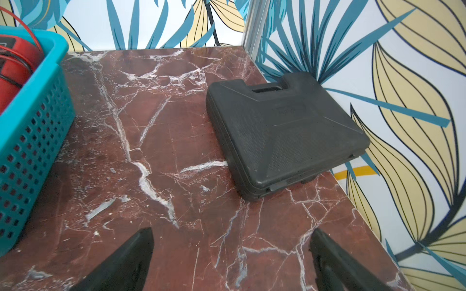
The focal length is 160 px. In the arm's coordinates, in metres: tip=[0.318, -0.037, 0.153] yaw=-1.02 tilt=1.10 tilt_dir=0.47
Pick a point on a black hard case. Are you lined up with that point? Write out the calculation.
Black hard case: at (287, 133)
Where the gripper would land if lowered straight down: (212, 255)
Gap right in the image ≈ 0.096 m
Gap up in the image ≈ 0.139 m
Image right, in the arm's axes = (cos(yaw), sin(yaw)) = (cos(-1.02), sin(-1.02)) = (0.523, -0.852)
Image up, in the arm's axes = (-sin(yaw), cos(yaw)) = (0.852, 0.523)
Move = gap right × image right + gap up × image up = 0.096 × (0.523, -0.852) + 0.139 × (0.852, 0.523) = (0.169, -0.009) m
Target = tip + move = (0.318, -0.037) + (0.169, -0.009) = (0.487, -0.046) m
Distance to move = √(0.169² + (-0.009)²) = 0.169 m
Lined up (within 0.02 m)? 0.169 ≥ 0.02, so no
